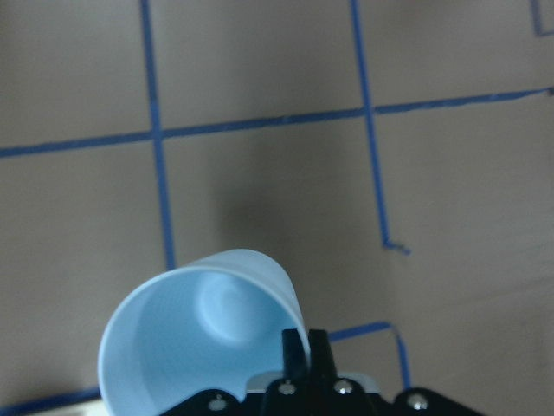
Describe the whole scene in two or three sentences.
A black gripper at the bottom of the view is at the rim of a pale blue cup, whose open end faces the camera. Behind it is a plain greyish-brown surface marked with blue lines that form a rough grid. The image is slightly blurry.
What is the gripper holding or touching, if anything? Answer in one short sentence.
The gripper is holding a light blue cup by its rim.
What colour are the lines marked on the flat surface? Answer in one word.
Blue
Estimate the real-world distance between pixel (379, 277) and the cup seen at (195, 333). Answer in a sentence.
It's about 303 millimeters.
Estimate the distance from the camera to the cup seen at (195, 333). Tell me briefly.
Looks like 203 millimeters.
